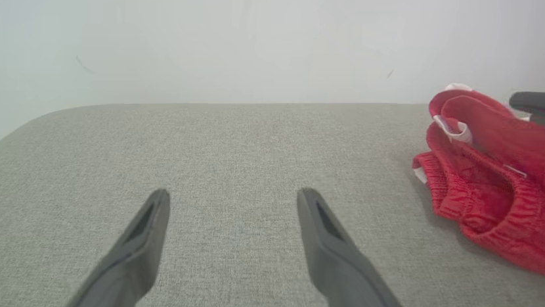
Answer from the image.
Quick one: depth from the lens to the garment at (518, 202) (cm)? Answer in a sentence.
The camera sees the garment at (518, 202) at a depth of 21.1 cm.
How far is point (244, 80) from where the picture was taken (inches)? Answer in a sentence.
The depth of point (244, 80) is 24.7 in.
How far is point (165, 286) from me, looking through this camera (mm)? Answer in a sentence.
Looking through the camera, point (165, 286) is about 189 mm away.
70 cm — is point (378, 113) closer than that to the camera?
Yes
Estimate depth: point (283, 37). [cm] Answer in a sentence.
From the viewpoint of this photo, point (283, 37) is 60.1 cm away.
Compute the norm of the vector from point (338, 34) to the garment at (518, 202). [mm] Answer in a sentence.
The estimated distance from the garment at (518, 202) to point (338, 34) is 466 mm.
